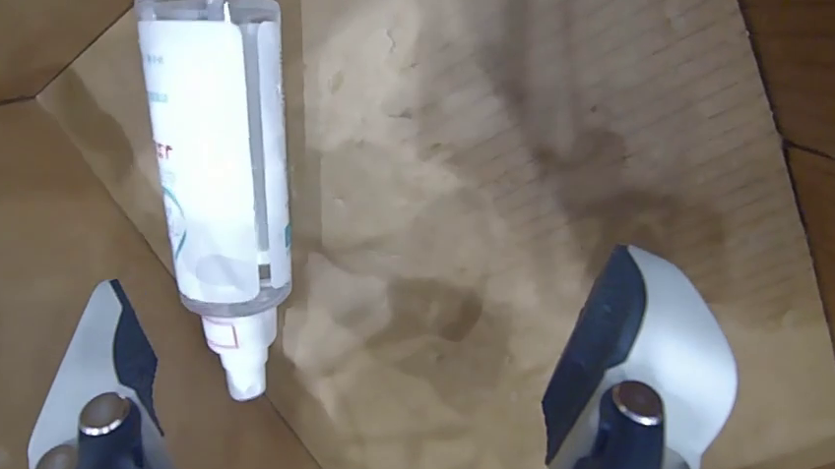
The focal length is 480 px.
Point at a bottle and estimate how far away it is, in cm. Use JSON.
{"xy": [211, 53], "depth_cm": 12.7}
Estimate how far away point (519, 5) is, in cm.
14.1
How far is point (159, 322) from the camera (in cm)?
18.4
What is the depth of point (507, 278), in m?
0.18
